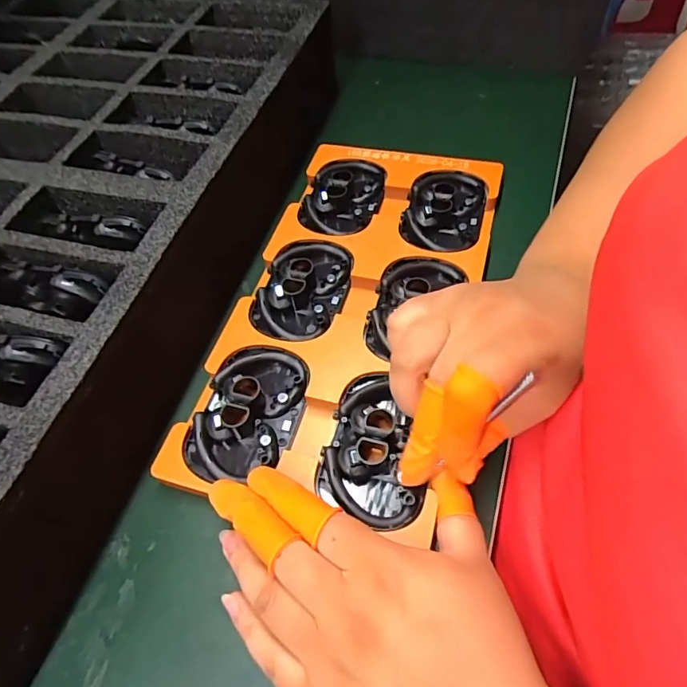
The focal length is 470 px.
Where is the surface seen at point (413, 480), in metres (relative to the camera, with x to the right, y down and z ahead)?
(0.036, 0.070, 0.242)

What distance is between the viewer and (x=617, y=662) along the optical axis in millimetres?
158

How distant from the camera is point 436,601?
7.46 inches

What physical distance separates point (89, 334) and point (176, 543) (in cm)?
12.1

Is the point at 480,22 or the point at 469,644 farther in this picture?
the point at 480,22

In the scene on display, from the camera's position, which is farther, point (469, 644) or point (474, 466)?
point (474, 466)

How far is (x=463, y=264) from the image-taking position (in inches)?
13.03

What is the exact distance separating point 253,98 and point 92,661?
360mm

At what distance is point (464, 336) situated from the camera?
221mm

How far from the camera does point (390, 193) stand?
38.7 cm

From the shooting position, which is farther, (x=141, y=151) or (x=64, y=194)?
(x=141, y=151)

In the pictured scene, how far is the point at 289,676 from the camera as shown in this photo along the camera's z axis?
0.650 feet

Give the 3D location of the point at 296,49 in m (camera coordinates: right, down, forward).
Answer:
(-0.038, -0.236, 0.383)

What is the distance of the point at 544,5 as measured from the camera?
0.438 m

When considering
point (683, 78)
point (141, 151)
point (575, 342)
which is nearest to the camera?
point (575, 342)

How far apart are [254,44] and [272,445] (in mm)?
350

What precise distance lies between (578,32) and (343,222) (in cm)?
30.5

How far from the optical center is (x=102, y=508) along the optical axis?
25.5 cm

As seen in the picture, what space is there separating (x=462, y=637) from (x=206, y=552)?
140 millimetres

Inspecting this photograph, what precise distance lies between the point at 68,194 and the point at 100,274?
83mm

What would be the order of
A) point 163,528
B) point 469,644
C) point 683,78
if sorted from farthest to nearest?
point 683,78
point 163,528
point 469,644

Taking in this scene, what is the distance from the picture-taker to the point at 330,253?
351 mm

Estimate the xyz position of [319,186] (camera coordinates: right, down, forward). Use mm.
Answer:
(-20, -128, 388)
